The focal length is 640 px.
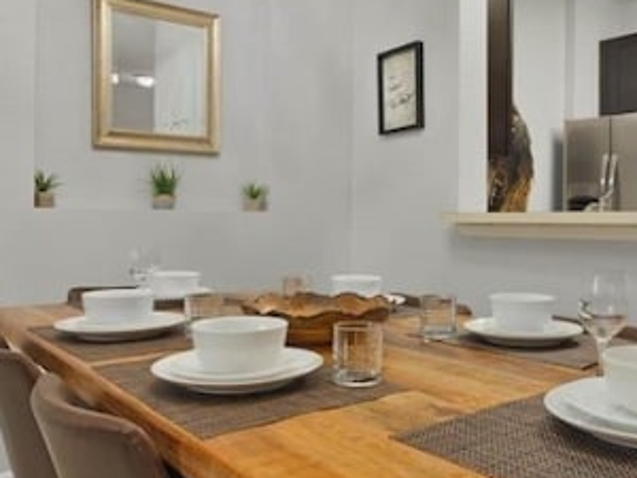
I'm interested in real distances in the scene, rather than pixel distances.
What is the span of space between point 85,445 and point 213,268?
2231mm

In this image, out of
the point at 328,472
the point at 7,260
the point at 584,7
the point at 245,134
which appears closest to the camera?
the point at 328,472

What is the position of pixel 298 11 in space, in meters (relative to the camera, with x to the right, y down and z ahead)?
(-0.09, -1.18, 3.35)

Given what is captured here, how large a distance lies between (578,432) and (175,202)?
8.29 ft

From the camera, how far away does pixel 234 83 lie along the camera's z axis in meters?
3.25

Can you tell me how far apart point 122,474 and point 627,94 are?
4.70 metres

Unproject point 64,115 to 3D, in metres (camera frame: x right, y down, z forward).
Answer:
(-1.03, -0.52, 2.88)

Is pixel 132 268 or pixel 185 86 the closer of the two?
pixel 132 268

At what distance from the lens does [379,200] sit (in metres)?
3.38

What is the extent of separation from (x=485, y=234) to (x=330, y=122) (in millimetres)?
1159

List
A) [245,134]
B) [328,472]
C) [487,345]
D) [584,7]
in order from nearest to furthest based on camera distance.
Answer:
[328,472], [487,345], [245,134], [584,7]

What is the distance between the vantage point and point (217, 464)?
77cm

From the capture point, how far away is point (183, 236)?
3037 mm

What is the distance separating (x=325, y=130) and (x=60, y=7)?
4.30 ft

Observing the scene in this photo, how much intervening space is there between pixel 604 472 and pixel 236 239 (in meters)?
2.63

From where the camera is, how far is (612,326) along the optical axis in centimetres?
107

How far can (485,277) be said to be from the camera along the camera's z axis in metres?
2.76

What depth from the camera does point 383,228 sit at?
334cm

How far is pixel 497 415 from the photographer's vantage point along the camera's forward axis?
866mm

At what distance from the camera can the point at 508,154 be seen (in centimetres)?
313

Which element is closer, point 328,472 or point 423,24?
point 328,472

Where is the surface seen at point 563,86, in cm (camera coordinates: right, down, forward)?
(190, -118, 469)

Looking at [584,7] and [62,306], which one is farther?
[584,7]
